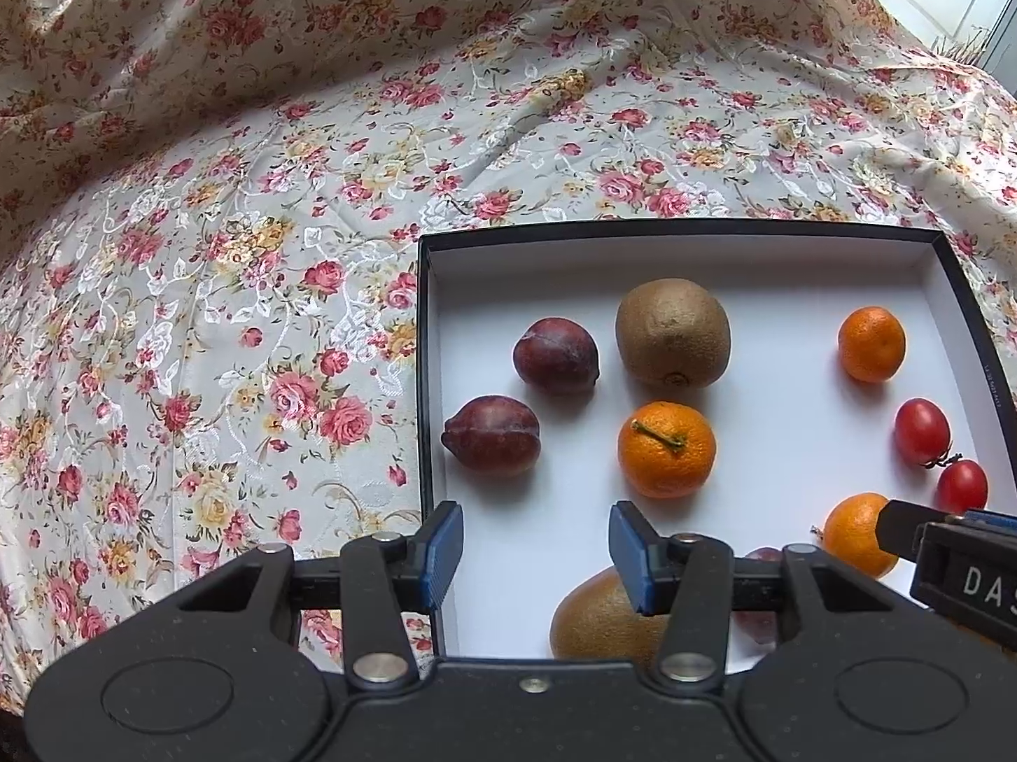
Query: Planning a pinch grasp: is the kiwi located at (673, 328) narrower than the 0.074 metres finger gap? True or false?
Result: true
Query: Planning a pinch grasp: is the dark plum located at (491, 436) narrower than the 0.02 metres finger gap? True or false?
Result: false
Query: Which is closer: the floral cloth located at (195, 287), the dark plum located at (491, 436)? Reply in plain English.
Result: Measured from the camera, the closer of the floral cloth located at (195, 287) and the dark plum located at (491, 436) is the dark plum.
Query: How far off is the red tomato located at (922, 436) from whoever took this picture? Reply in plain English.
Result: The estimated depth of the red tomato located at (922, 436) from the camera is 0.221 metres.
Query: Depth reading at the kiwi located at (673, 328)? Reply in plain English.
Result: The distance from the camera to the kiwi located at (673, 328) is 0.217 metres.
